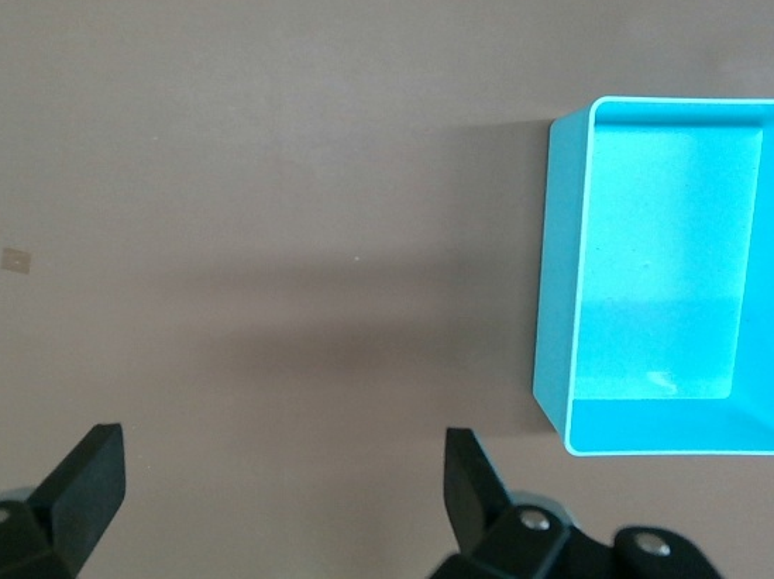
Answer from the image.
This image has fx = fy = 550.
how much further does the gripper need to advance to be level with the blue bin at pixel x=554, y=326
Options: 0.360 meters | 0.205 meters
0.360 meters
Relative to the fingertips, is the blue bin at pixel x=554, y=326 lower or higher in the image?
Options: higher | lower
higher
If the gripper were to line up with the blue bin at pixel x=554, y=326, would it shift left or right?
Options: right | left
right
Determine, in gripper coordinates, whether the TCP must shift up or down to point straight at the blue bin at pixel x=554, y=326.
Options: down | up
down
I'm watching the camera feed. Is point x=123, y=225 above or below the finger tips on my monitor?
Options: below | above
above
